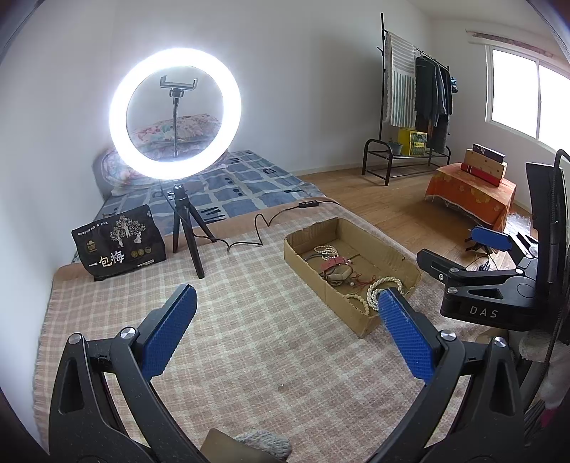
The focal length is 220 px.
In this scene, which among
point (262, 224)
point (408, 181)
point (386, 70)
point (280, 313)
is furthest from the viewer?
point (408, 181)

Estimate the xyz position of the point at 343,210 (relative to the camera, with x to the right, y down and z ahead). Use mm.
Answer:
(186, -46, 686)

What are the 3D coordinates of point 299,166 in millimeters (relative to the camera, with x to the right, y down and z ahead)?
(126, -542, 1981)

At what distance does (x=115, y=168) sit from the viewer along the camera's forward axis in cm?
85.1

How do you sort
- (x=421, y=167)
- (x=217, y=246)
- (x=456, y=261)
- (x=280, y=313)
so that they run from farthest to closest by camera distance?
(x=421, y=167) → (x=456, y=261) → (x=217, y=246) → (x=280, y=313)

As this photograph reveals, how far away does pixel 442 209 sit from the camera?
4.751ft

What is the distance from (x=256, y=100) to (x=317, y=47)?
0.787 meters

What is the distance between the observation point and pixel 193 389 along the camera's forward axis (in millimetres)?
236

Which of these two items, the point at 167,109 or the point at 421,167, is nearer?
the point at 167,109

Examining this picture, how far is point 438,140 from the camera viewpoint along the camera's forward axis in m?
1.956

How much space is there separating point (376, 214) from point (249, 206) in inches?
37.24

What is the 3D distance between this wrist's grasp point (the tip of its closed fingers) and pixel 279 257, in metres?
0.384

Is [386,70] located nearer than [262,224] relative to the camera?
No

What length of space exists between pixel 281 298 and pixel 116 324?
1.152 feet

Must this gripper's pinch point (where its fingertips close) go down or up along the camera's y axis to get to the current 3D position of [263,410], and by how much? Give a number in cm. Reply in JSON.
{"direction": "down", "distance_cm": 21.9}

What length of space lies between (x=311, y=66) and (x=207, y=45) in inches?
35.15

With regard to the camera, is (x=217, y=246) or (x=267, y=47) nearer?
(x=217, y=246)

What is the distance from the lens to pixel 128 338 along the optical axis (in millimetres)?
61

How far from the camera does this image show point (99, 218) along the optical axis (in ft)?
2.465

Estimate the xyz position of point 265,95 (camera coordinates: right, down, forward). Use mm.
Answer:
(-158, -1027, 1530)

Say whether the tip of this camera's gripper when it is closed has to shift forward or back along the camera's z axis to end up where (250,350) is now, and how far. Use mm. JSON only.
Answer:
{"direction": "forward", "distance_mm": 176}

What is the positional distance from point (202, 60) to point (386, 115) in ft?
6.281

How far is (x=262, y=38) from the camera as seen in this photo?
125.7 cm

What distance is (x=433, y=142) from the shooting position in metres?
1.996

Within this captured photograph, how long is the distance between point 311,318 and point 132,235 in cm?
44.1

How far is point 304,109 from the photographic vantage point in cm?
172.7

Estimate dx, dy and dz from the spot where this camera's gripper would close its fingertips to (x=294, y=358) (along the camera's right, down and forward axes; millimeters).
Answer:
(14, 172, 165)
